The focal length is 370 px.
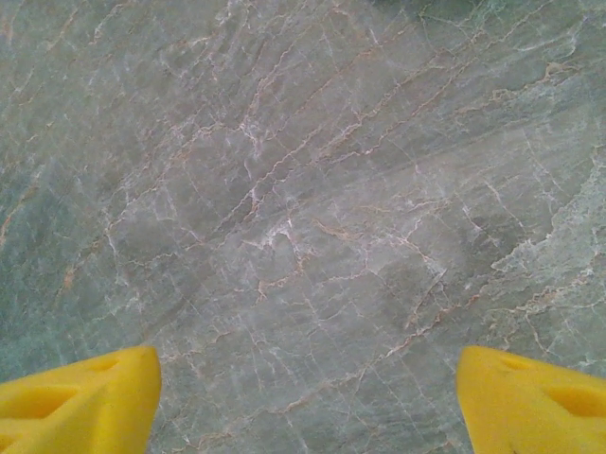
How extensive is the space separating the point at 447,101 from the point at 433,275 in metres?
0.087

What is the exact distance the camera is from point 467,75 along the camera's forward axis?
17.9 cm

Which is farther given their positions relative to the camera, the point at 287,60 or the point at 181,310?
the point at 181,310

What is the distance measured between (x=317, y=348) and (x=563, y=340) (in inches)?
4.65

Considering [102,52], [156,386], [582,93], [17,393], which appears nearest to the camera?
[17,393]

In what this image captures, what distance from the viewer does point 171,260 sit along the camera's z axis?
0.852 ft

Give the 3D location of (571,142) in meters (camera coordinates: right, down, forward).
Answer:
(0.115, -0.036, 0.160)

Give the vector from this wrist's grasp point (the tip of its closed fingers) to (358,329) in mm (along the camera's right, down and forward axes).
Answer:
(27, 22, 105)

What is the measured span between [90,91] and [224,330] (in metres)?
0.233

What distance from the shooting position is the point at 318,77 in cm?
21.5

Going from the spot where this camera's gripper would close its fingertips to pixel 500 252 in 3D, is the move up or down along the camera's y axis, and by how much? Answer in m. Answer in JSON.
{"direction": "up", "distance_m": 0.022}

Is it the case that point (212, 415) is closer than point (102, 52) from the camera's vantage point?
Yes

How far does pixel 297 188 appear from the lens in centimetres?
21.8

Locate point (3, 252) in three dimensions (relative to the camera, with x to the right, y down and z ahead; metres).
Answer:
(-0.295, 0.027, 0.357)

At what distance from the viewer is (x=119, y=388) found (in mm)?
75

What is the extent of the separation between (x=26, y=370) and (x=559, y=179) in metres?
0.429

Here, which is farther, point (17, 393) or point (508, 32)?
point (508, 32)

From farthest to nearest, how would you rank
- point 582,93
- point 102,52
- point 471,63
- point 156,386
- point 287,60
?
point 102,52
point 287,60
point 471,63
point 582,93
point 156,386

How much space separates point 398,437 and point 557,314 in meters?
0.097

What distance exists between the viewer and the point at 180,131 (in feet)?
0.856

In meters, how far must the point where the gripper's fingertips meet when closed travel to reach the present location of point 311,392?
0.131

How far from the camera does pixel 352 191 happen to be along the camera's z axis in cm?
20.3

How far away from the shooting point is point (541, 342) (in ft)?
0.530

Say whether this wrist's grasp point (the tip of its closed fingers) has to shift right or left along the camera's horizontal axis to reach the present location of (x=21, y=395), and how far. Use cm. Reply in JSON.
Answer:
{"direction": "left", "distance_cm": 5.3}

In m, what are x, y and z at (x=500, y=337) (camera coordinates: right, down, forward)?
(0.089, 0.052, 0.169)

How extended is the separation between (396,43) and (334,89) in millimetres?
40

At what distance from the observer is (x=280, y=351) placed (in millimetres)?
219
